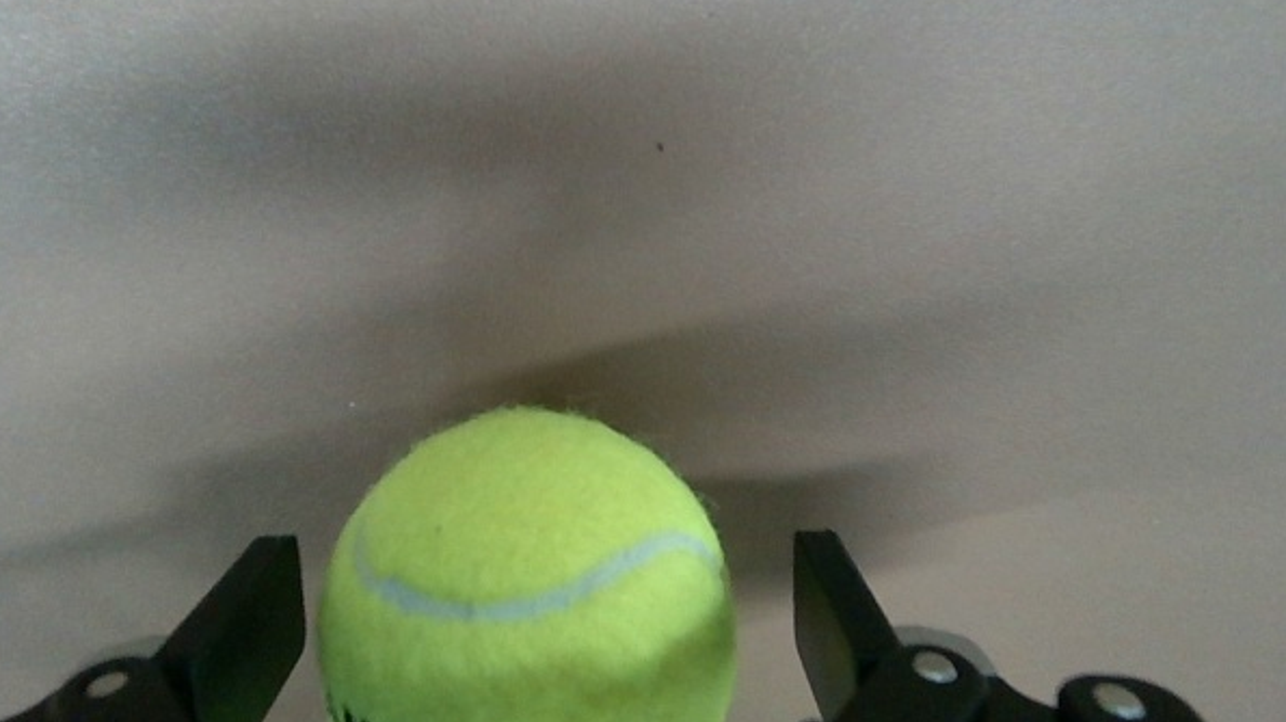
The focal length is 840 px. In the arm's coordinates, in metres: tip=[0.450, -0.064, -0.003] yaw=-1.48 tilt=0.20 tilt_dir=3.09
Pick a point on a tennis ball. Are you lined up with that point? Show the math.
Tennis ball: at (528, 604)
Spot straight below the gripper: (550, 536)
Error right in the image: about 0.001 m
Error up in the image: about 0.027 m, after correcting for the viewing angle (in raw pixels, the point is below the landing spot)
Image right, in the arm's axes = (cos(yaw), sin(yaw)) = (cos(-1.48), sin(-1.48)) = (0.091, -0.996)
Image up, in the arm's axes = (-sin(yaw), cos(yaw)) = (0.996, 0.091)
Move = error right * image right + error up * image up = 0.001 * (0.091, -0.996) + 0.027 * (0.996, 0.091) = (0.027, 0.001) m
Goal = tip + move = (0.450, -0.064) + (0.027, 0.001) = (0.477, -0.063) m
Length of the move = sqrt(0.027^2 + 0.001^2) = 0.027 m
Lined up (within 0.02 m)? 0.027 >= 0.02, so no
